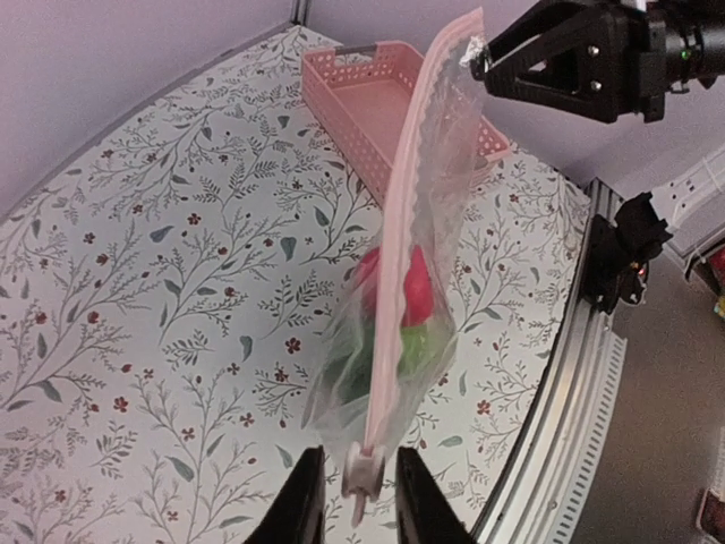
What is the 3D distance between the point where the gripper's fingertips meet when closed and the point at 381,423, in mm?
12

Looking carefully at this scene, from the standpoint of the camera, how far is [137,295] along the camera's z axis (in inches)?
15.24

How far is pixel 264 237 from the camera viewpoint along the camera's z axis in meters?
0.456

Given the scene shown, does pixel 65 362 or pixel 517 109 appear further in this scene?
pixel 517 109

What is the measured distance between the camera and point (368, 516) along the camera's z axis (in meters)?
0.331

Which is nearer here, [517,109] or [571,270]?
[571,270]

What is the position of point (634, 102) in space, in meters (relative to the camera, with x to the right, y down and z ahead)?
(0.159, -0.095, 0.170)

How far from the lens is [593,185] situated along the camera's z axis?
2.194 feet

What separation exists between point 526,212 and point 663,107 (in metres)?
0.425

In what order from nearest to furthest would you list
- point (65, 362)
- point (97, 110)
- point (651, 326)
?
point (65, 362)
point (97, 110)
point (651, 326)

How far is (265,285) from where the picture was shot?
428mm

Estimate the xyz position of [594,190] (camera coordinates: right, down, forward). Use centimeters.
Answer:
(46.4, -15.0, 65.8)

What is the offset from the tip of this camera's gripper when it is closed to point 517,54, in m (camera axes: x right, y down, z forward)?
(0.083, -0.164, 0.079)

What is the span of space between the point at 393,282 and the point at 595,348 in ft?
1.661

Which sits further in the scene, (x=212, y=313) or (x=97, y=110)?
(x=97, y=110)

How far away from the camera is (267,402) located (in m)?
0.368

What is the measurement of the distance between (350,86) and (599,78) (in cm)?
52.6

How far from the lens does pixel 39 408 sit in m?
0.299

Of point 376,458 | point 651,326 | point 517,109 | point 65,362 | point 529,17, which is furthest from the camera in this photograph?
point 517,109

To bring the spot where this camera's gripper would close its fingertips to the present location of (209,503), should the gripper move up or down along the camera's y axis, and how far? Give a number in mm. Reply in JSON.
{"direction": "down", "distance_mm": 176}

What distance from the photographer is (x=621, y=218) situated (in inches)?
18.83

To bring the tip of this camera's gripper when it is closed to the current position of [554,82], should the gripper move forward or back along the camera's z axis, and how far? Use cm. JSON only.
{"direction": "forward", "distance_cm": 9.3}

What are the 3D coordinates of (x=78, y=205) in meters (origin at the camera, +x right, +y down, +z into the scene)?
(-0.374, -0.081, 0.419)

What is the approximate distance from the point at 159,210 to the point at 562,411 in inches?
22.63

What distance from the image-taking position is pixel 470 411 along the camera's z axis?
405mm

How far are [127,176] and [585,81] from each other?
0.526m

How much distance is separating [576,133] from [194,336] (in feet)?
2.421
